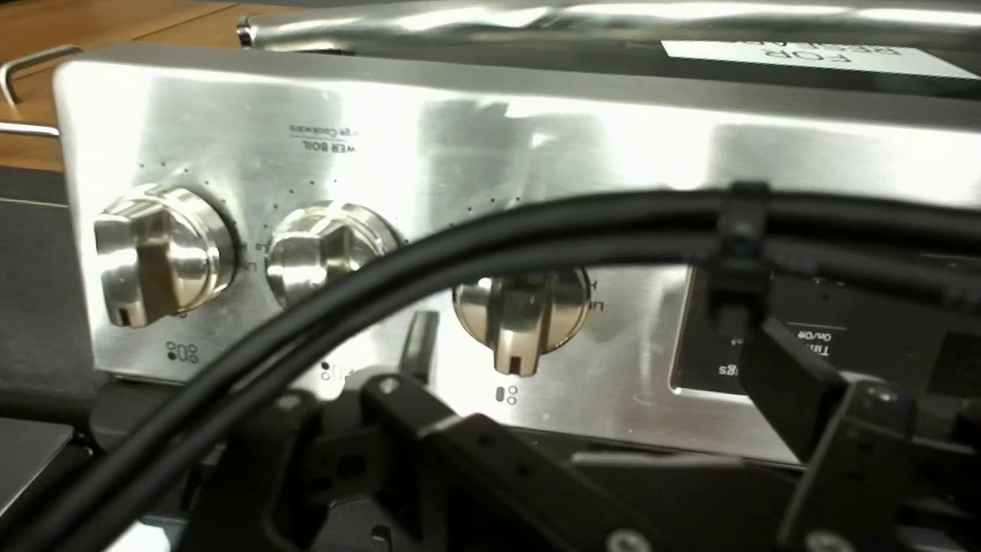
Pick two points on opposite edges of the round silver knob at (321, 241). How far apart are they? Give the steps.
Real size ≈ 4.5 cm
Edges: (266, 273), (374, 213)
Size in the image = √((374 - 266)² + (273 - 213)²) = 124 px
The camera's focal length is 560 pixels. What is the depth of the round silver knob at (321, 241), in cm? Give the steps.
Depth = focal length · real size / size in the image = 560 · 4.5 / 124 = 20.3 cm
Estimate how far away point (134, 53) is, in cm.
21.1
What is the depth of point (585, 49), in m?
0.300
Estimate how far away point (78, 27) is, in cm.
80.1
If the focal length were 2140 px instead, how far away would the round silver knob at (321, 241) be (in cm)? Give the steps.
Depth = focal length · real size / size in the image = 2140 · 4.5 / 124 = 77.7 cm
